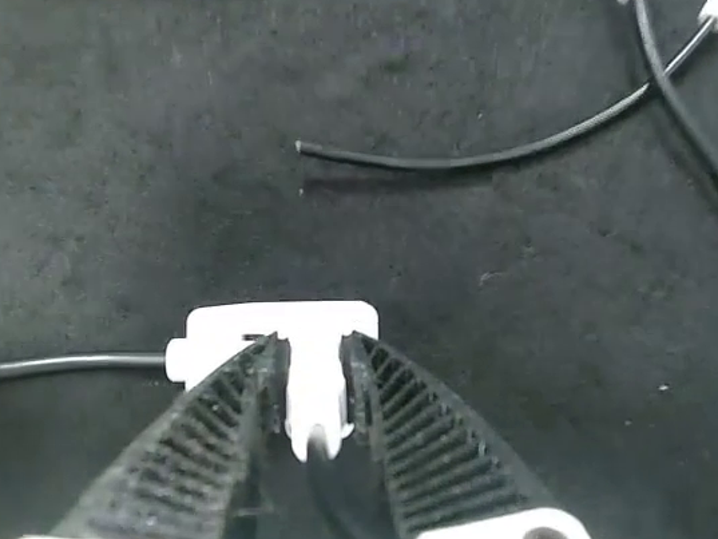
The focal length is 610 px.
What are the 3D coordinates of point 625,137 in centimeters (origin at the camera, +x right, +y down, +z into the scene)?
(7.7, -3.8, 17.6)

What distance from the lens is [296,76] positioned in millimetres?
182

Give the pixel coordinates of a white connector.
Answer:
(226, 332)

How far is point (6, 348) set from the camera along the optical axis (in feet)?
0.575

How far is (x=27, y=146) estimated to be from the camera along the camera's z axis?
0.182m

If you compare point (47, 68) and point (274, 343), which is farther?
point (47, 68)

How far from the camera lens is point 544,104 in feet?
0.585

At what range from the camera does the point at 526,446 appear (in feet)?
0.548

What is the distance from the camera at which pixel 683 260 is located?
0.563 feet

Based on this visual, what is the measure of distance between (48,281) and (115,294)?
0.066 ft

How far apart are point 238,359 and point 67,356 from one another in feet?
0.268

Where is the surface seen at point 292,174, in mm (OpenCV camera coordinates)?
(-20, -28, 178)

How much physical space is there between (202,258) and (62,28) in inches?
3.33

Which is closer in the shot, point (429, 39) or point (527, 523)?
point (527, 523)

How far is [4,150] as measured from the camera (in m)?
0.183

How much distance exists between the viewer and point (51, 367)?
0.570 ft

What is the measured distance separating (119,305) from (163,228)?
0.026 meters

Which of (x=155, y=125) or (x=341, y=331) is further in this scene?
(x=155, y=125)
